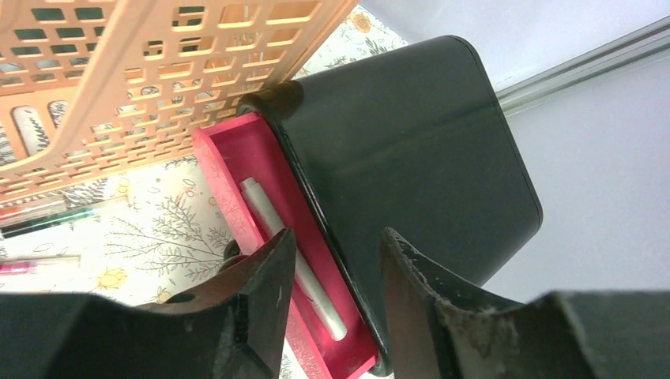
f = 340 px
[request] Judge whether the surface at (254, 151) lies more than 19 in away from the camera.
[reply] No
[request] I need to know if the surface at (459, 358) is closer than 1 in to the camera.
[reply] No
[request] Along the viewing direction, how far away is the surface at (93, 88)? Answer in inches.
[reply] I'd say 5.7 in.
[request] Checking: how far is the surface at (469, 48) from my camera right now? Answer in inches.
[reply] Around 10.5 in.
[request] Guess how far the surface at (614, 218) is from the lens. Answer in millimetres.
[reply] Maybe 361 mm.
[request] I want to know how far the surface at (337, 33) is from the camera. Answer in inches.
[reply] Estimated at 17.3 in.
